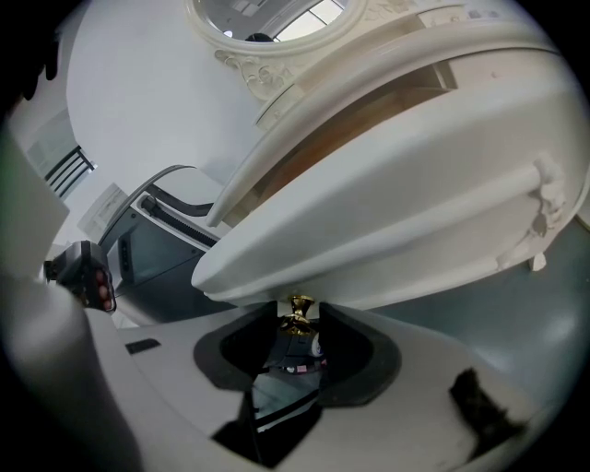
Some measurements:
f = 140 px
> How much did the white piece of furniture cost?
The photo can't tell.
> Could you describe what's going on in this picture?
A wide, round-edged view shows a gripper with black jaws up close to an ornate white piece of furniture with an open drawer. Pale walls and a dark gray, box-like object are off to the left, and a smooth grayish floor shows on the right.
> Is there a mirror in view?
Yes, part of a mirror with a pale frame shows at the top.
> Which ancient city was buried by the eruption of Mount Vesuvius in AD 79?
Pompeii was buried by that eruption, along with nearby towns such as Herculaneum.
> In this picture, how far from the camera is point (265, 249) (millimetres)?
81 mm
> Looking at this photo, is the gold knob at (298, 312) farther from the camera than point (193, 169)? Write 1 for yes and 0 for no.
0
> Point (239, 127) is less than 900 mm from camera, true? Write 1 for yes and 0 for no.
1
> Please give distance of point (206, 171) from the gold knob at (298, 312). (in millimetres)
923 mm
